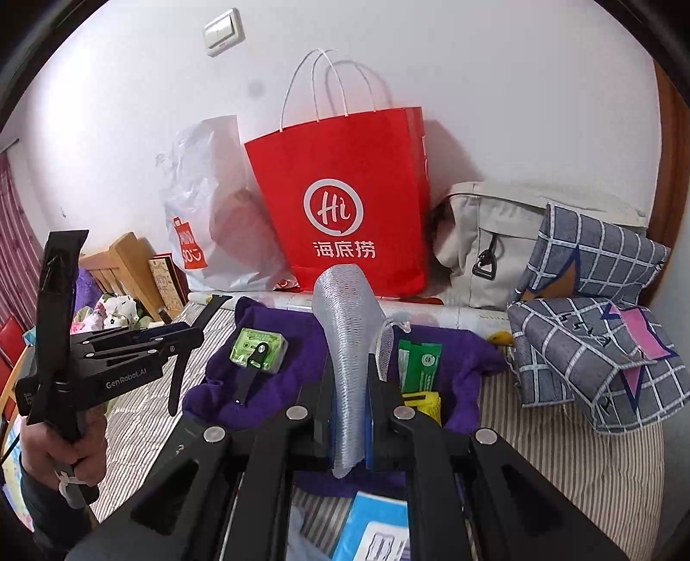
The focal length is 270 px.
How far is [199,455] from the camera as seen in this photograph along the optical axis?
0.052 m

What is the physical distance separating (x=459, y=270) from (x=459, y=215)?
0.294 feet

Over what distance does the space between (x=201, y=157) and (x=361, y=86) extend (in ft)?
0.879

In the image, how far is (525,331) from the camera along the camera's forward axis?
0.241 metres

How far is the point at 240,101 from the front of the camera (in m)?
0.365

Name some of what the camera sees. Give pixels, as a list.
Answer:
- clear mesh pouch (349, 367)

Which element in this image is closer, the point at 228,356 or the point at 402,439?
the point at 402,439

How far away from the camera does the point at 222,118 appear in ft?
1.042

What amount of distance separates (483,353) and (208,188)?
17.34 inches

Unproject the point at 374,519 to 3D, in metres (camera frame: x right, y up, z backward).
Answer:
(0.018, -0.174, -0.149)

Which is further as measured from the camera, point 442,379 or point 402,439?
point 442,379

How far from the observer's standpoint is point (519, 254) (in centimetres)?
28.2

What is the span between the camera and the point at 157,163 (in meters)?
0.340

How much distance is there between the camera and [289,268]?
0.489 meters

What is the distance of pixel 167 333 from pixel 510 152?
1.617 feet

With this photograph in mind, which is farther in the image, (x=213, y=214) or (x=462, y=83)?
(x=213, y=214)

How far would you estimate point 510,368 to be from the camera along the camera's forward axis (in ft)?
0.924

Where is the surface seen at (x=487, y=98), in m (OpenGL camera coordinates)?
(0.198, 0.282, -0.269)
